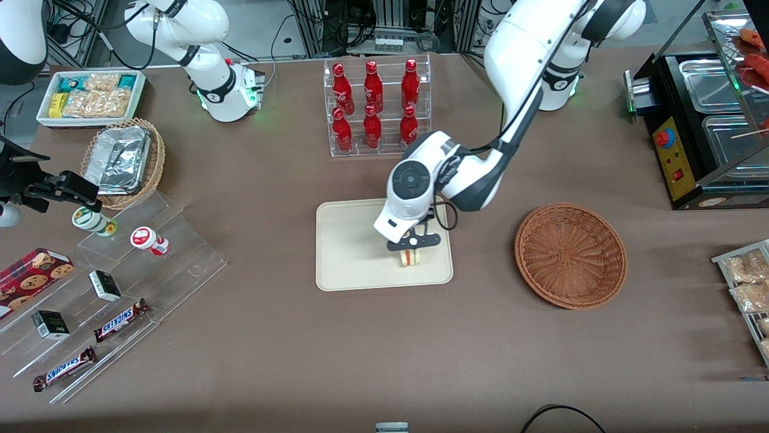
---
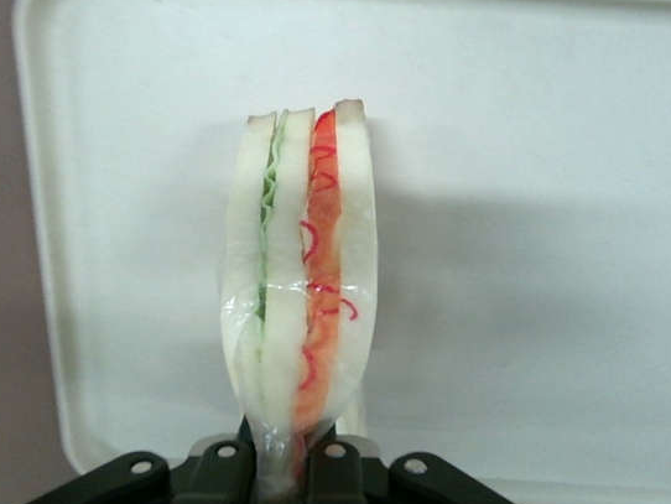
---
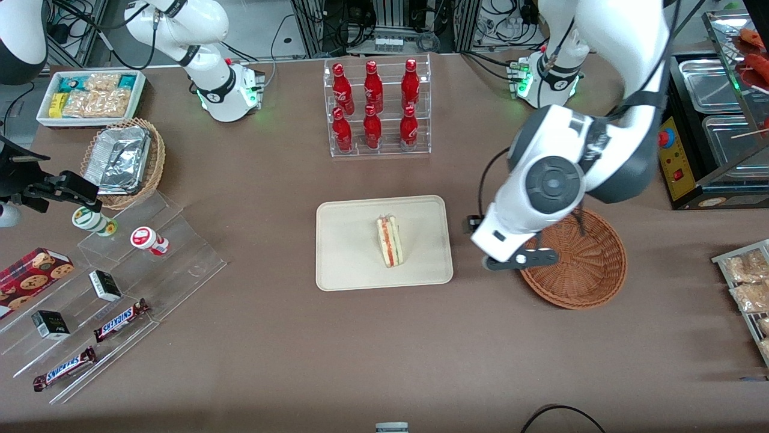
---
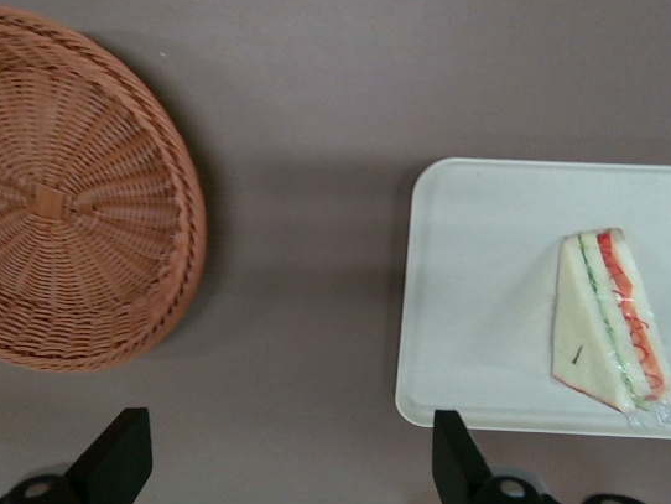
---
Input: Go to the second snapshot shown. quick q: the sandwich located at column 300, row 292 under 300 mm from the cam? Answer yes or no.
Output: yes
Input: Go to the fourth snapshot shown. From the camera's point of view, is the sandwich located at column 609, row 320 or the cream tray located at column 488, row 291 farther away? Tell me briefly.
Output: The cream tray, by depth.
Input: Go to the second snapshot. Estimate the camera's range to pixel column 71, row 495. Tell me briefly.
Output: Approximately 99 mm.
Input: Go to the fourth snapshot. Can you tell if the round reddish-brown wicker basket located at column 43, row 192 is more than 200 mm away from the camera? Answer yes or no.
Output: yes
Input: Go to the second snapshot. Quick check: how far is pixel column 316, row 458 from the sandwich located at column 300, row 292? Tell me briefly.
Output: About 49 mm.
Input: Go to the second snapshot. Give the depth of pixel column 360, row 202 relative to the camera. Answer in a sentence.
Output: Pixel column 360, row 202 sits about 159 mm away.
